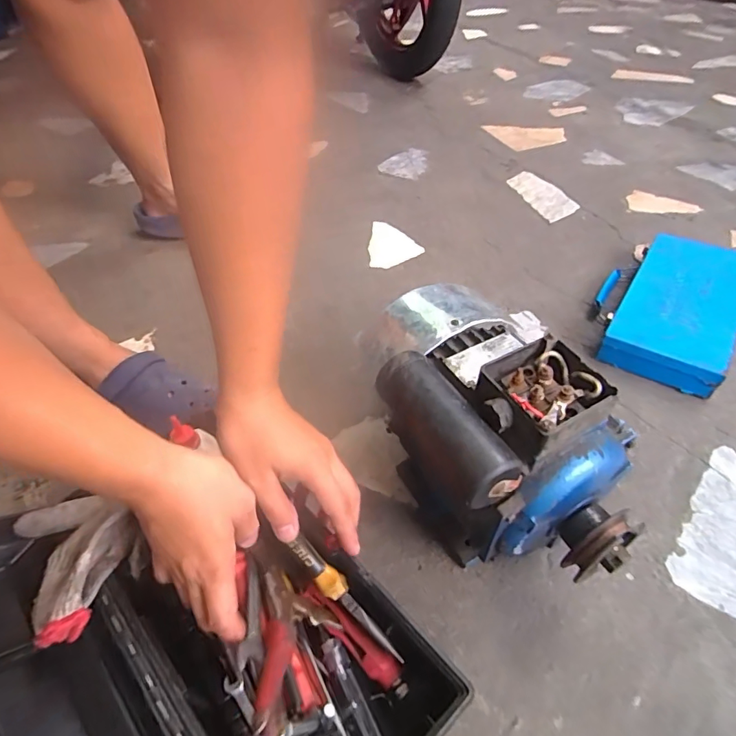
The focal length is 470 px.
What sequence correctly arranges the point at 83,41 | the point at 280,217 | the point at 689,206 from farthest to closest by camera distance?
1. the point at 689,206
2. the point at 83,41
3. the point at 280,217

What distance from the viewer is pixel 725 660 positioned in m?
0.416

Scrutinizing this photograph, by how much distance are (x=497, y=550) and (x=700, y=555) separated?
0.781ft

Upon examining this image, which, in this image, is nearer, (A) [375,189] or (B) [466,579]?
(B) [466,579]

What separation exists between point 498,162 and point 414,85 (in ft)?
1.735

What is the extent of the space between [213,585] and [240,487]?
71 mm

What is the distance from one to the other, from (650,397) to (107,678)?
2.168 ft

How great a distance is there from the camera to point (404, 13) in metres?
1.452

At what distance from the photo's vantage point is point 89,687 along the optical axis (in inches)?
14.18

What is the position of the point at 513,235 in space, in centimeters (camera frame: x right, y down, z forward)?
(28.8, -25.9, 93.3)

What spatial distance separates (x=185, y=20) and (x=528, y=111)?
1355 mm

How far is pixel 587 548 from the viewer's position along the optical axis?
38.6cm

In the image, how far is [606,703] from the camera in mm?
399

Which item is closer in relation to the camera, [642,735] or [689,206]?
[642,735]

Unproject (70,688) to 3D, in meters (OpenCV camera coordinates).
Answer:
(-0.226, 0.244, 0.357)

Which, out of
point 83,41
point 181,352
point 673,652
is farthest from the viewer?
point 181,352

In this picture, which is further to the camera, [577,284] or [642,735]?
[577,284]

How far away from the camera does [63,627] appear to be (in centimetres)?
33.9

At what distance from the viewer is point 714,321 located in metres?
0.652

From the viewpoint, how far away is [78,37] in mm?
585

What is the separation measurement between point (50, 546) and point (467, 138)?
127.7 cm

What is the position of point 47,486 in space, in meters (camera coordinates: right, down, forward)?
(-0.385, 0.143, 0.574)

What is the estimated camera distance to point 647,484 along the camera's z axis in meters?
0.537
